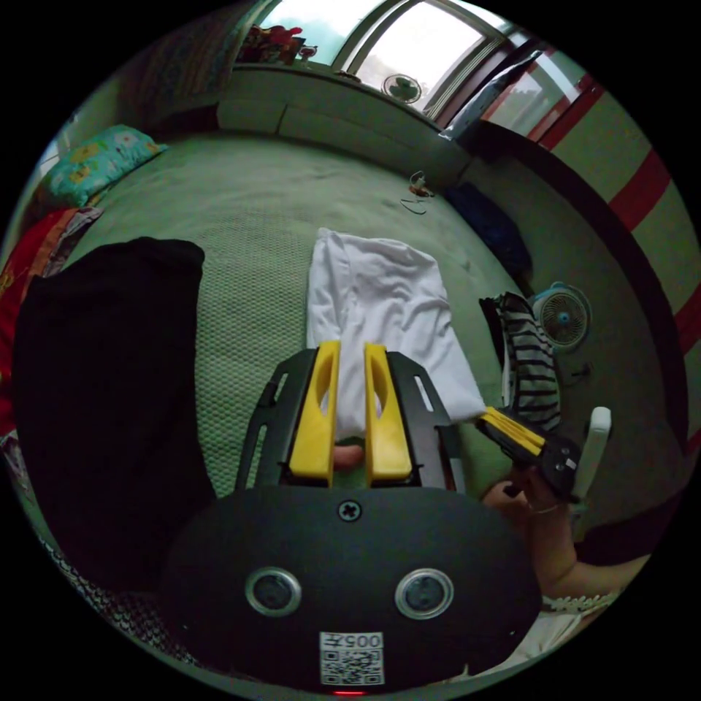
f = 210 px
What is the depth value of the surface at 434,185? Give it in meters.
1.349 m
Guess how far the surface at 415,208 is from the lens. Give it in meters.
0.843 m
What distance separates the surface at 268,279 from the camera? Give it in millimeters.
321 mm
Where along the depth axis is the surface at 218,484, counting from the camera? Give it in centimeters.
19.2 cm
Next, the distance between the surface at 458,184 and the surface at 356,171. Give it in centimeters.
120.0 cm
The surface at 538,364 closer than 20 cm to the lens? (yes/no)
No
